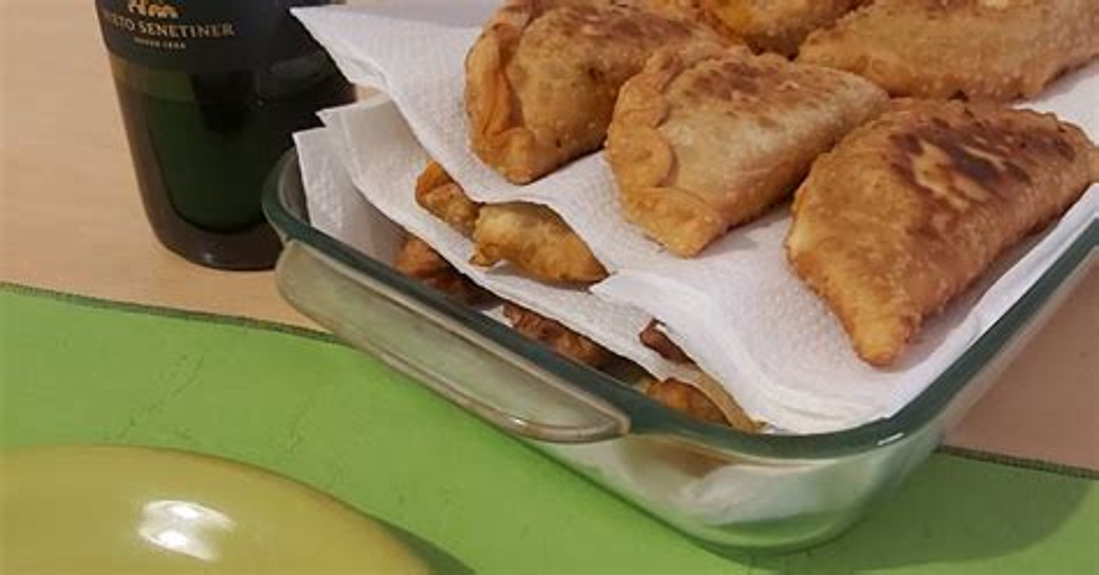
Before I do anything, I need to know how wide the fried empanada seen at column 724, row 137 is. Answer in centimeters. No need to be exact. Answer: The fried empanada seen at column 724, row 137: about 7 centimeters.
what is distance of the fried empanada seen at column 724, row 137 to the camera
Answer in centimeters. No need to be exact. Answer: I'd estimate 96 centimeters.
